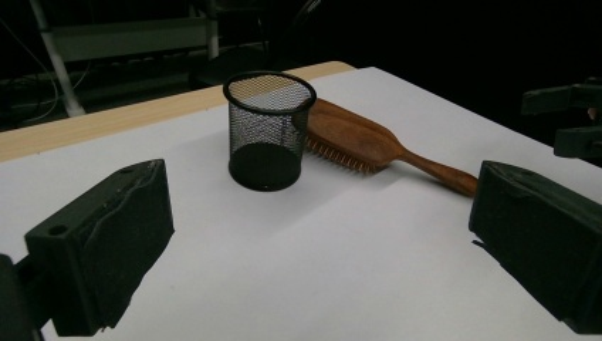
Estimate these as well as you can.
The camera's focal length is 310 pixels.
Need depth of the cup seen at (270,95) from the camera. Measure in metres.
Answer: Approx. 0.342 metres.
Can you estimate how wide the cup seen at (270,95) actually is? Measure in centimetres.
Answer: Approx. 7.5 centimetres.
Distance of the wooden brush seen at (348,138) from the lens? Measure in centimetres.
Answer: Approx. 35.3 centimetres.
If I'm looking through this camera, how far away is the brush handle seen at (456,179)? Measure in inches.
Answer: Approx. 13.9 inches.
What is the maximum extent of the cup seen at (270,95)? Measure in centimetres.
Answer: Approx. 12.7 centimetres.
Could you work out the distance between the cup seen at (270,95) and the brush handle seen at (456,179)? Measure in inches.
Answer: Approx. 9.2 inches.
